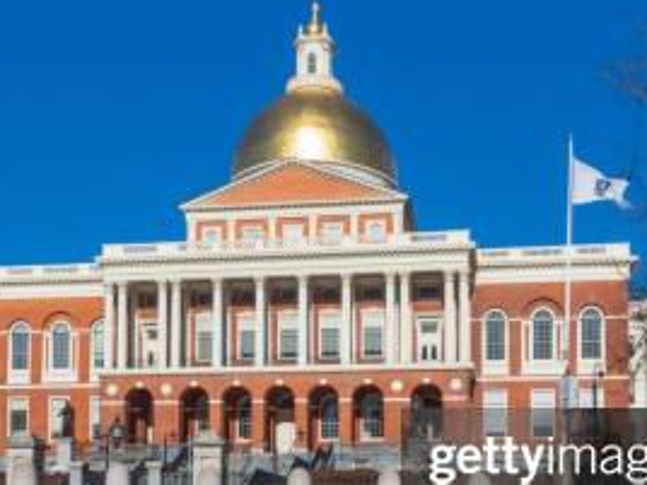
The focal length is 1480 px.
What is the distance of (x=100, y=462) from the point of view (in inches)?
2620

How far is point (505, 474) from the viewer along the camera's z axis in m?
28.5

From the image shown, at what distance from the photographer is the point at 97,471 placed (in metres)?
56.1

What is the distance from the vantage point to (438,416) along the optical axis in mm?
66377

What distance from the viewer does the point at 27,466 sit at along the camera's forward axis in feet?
86.2

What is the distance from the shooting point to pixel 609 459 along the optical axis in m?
26.3

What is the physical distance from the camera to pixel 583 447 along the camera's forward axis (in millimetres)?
26860

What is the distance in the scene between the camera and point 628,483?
24689 millimetres
